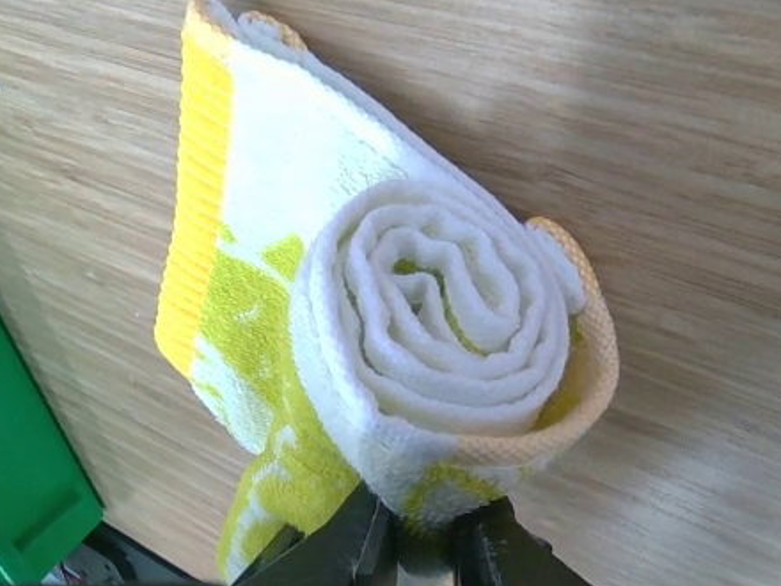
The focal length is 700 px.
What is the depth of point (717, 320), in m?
0.128
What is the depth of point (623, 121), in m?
0.114
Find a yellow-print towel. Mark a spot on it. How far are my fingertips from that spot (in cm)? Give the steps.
Where the fingertips would meet: pixel (426, 477), depth ≈ 14.9 cm
Yellow-print towel: pixel (371, 324), depth ≈ 10.9 cm
Ahead = object depth - fingertip depth = 10.9 - 14.9 = -4.0 cm
Right of the fingertips ≈ -0.8 cm
Down from the fingertips ≈ -2.9 cm
Total distance = √(ahead² + right² + down²) = √((-4.0)² + (-0.8)² + (-2.9)²) = 5.0 cm
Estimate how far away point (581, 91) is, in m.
0.115
